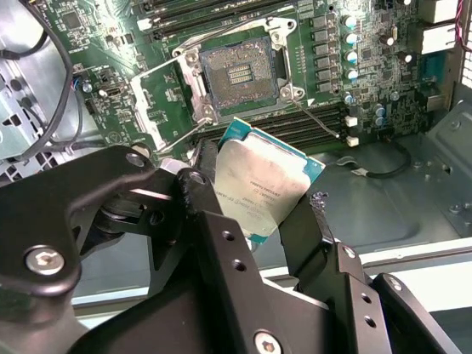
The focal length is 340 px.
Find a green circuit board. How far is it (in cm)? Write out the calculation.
Position in the image: (116, 40)
Endpoints: (77, 79), (435, 79)
Apparent span = 435 - 77 = 358 px
Physical span ≈ 30.7 cm
Distance = focal length · physical span / apparent span = 340 · 30.7 / 358 = 29.2 cm
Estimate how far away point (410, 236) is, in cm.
22.1
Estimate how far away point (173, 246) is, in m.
0.11
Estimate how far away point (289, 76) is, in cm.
28.7
